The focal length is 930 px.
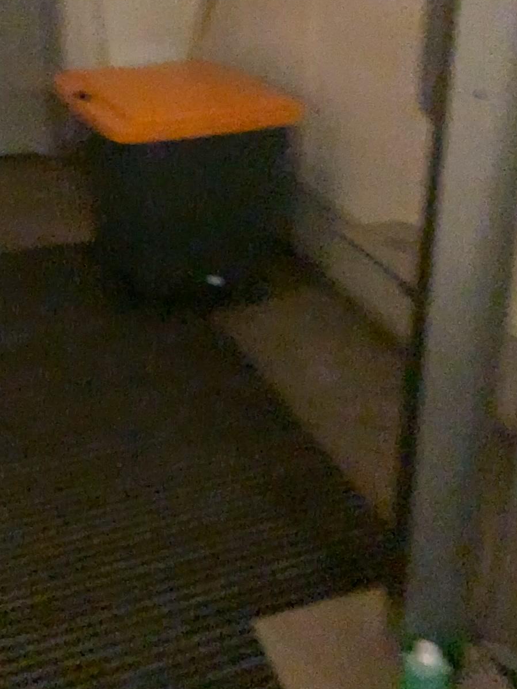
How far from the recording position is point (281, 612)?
1876 millimetres

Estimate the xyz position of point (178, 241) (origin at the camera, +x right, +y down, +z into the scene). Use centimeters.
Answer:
(-26, -33, 295)

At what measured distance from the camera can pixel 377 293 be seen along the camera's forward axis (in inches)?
110

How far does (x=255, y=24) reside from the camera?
319 cm

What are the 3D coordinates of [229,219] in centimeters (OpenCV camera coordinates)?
(-9, -41, 301)

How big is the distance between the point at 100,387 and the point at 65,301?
0.57 metres

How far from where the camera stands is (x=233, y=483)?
88.4 inches

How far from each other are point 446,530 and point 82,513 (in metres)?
0.90

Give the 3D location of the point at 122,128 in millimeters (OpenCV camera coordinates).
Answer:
(-392, -619, 2618)

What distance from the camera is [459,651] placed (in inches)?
70.7

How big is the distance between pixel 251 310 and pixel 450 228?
174 cm

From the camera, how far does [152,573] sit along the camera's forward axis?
77.5 inches

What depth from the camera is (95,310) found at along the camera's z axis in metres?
3.01

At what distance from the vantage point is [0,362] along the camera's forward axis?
269cm

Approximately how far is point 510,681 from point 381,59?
161cm

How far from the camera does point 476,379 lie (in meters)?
1.50
